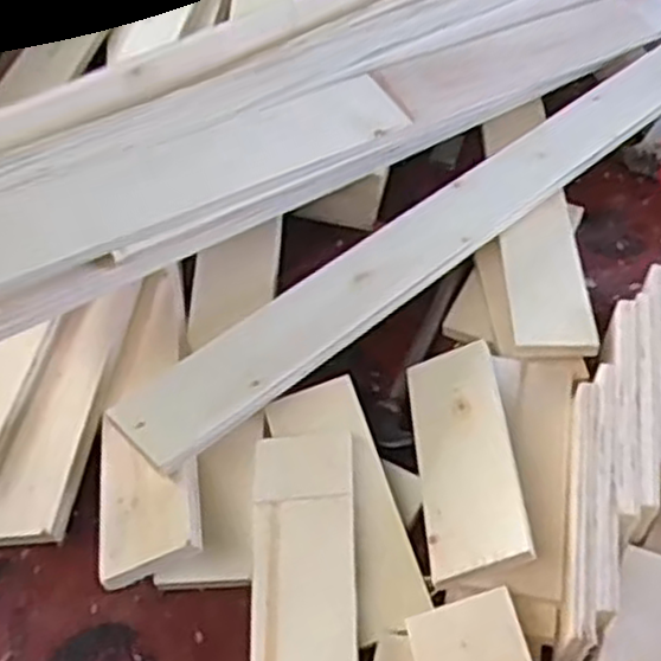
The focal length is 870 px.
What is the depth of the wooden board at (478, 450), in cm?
64.3
